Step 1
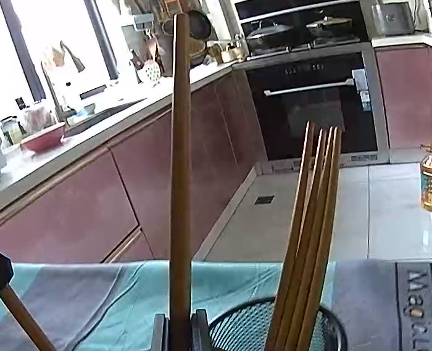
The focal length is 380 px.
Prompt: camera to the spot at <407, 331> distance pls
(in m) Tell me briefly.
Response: Depth: 0.25 m.

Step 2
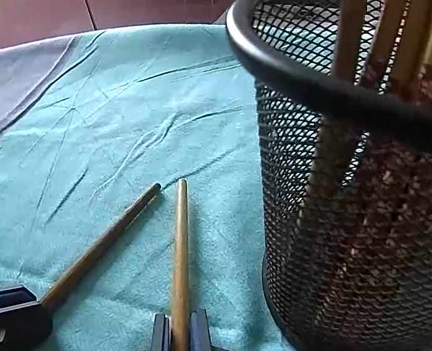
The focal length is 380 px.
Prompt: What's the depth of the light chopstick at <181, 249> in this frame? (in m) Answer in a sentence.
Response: The light chopstick at <181, 249> sits about 0.13 m away.

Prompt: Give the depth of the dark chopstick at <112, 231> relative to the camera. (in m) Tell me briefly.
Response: Depth: 0.15 m.

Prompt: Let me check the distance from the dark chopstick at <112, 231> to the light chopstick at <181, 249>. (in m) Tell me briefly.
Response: Roughly 0.03 m.

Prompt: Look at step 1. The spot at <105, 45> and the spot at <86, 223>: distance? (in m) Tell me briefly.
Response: Estimated: 1.59 m.

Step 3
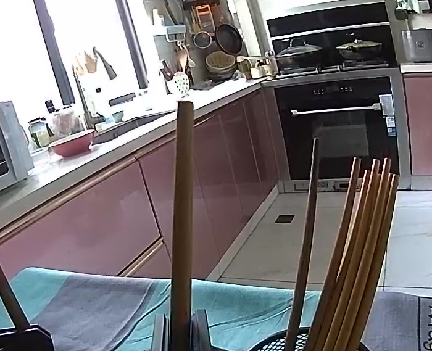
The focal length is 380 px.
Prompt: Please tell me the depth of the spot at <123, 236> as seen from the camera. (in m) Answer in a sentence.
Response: It's 1.11 m away.

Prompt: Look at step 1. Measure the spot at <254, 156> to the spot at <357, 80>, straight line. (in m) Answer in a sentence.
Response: It's about 0.84 m.

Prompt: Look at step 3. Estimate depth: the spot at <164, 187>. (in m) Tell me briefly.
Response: 1.33 m or so.

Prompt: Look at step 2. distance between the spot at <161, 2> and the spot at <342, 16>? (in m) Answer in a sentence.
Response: That's roughly 1.49 m.

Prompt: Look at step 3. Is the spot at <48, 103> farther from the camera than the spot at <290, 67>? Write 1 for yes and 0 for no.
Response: 0

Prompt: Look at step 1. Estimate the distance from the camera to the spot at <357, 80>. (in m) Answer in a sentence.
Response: I'd estimate 2.05 m.

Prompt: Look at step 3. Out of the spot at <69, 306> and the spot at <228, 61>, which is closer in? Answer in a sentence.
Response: I'd say the spot at <69, 306>.

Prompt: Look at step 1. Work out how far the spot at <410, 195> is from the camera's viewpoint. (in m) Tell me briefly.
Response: Depth: 1.79 m.

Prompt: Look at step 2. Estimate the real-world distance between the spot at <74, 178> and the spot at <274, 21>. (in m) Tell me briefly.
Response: Estimated: 0.13 m.

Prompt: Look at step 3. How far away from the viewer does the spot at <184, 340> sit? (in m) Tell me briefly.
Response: 0.10 m, roughly.

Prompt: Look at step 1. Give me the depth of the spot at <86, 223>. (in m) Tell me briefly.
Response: Roughly 1.04 m.

